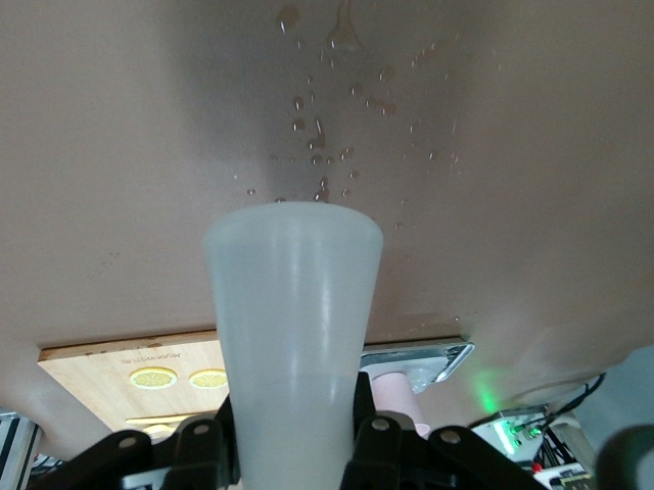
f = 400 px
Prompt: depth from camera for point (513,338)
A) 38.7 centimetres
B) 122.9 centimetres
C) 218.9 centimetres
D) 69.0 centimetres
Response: D)

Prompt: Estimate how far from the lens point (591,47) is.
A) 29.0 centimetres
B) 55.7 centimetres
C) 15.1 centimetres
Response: A)

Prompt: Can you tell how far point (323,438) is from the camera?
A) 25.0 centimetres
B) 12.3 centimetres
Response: B)

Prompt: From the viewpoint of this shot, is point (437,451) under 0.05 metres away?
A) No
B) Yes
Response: A)

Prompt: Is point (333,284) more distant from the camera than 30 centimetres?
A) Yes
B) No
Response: B)

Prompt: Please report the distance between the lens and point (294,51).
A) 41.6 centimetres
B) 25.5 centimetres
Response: B)

